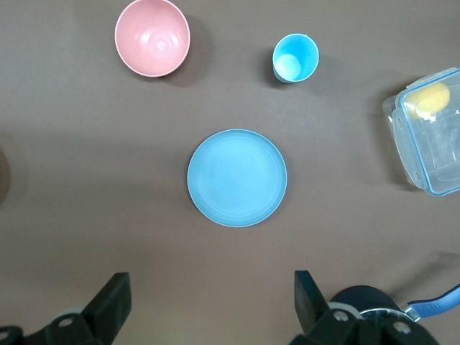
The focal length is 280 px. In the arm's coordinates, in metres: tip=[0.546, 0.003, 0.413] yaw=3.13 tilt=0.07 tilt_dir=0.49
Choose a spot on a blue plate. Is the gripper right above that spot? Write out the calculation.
Blue plate: at (237, 176)
Where the gripper would land: (236, 172)
Error right in the image ≈ 0.003 m
Error up in the image ≈ -0.008 m
Image right, in the arm's axes = (cos(yaw), sin(yaw)) = (cos(3.13), sin(3.13)) = (-1.000, 0.012)
Image up, in the arm's axes = (-sin(yaw), cos(yaw)) = (-0.012, -1.000)
Move = error right × image right + error up × image up = 0.003 × (-1.000, 0.012) + (-0.008) × (-0.012, -1.000) = (-0.003, 0.008) m
New position = tip + move = (0.546, 0.003) + (-0.003, 0.008) = (0.543, 0.011) m
Length of the move = √((-0.003)² + 0.008²) = 0.009 m
Lined up (within 0.02 m)? 0.009 < 0.02, so yes
